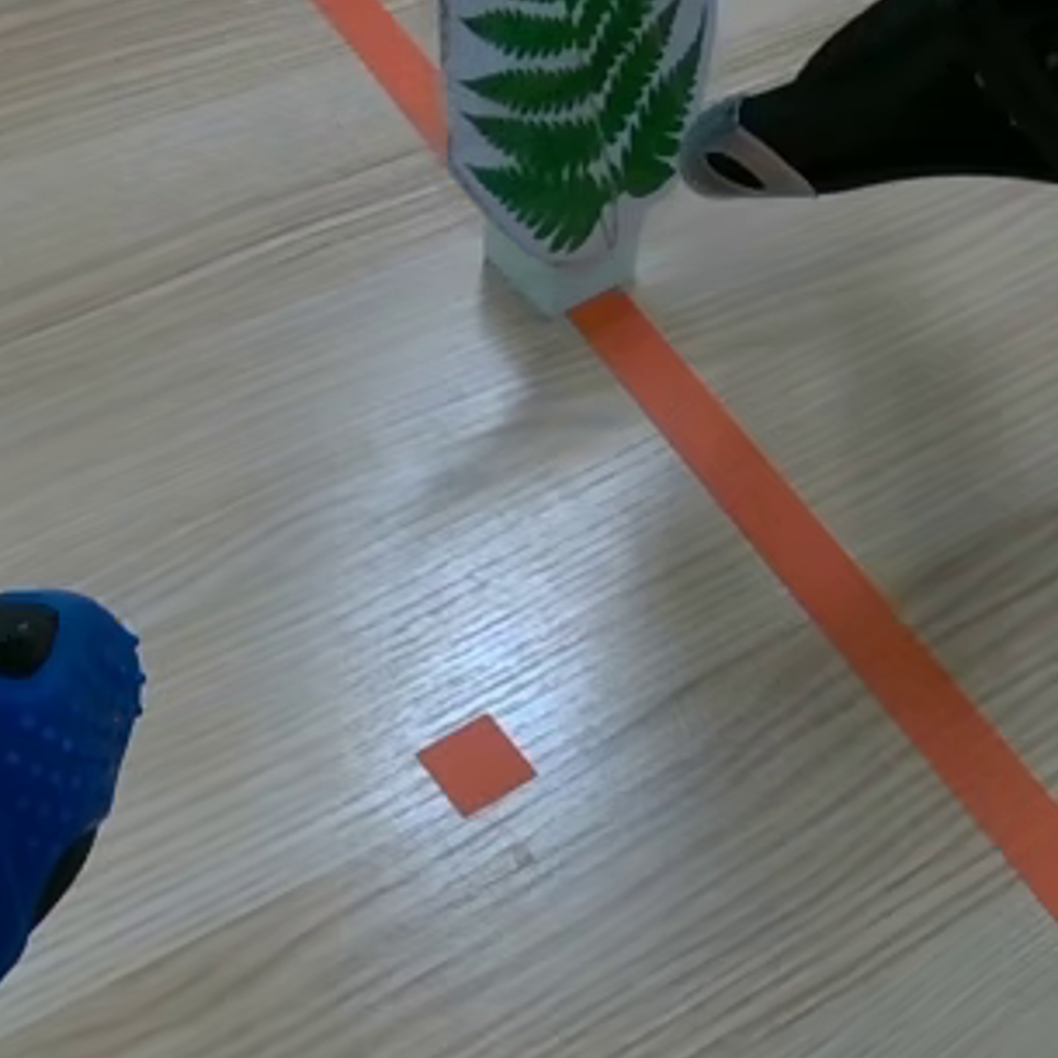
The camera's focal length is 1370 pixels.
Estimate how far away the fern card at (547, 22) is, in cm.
29.5
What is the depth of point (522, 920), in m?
0.281
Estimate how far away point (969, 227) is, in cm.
39.3
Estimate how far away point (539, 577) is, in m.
0.324
